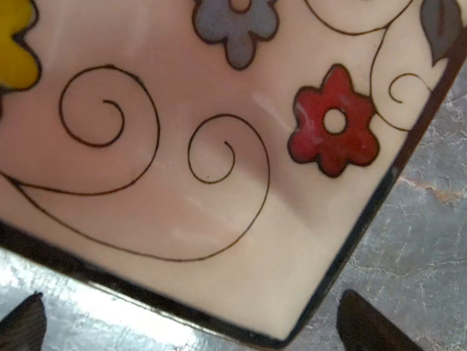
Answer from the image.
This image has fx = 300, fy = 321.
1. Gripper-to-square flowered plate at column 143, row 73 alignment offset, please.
Aligning the claw with the square flowered plate in the gripper frame takes 14 millimeters left and 63 millimeters up.
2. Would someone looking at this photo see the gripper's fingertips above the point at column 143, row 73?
No.
